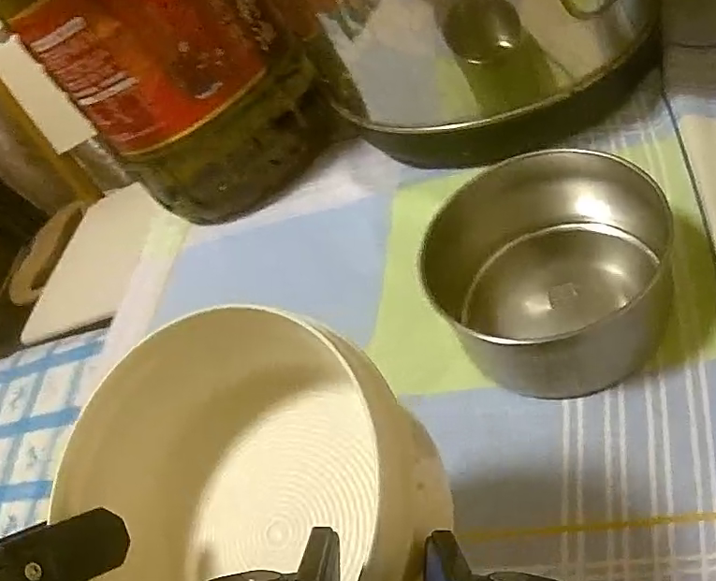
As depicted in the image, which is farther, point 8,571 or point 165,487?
point 165,487

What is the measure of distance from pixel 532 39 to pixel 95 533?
0.32m

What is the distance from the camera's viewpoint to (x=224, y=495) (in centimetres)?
19.8

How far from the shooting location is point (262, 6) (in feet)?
1.43

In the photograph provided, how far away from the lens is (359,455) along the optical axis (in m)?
0.18

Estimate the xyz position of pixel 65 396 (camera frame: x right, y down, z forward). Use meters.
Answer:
(-0.441, 0.149, 0.985)

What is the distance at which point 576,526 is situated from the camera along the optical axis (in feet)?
0.84

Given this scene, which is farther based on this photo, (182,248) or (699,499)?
(182,248)

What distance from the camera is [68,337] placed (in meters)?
1.11

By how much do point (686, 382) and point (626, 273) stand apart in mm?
66

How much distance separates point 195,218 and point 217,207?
31 mm

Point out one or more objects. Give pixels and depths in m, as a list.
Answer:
- small round steel bowl (556,270): 0.339 m

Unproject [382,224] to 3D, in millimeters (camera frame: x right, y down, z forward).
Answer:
(15, -40, 423)

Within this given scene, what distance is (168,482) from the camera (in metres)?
0.20

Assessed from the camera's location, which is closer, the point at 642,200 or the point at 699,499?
the point at 699,499

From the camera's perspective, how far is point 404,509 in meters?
0.14

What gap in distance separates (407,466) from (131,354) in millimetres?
88

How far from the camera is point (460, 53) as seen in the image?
36.7 cm
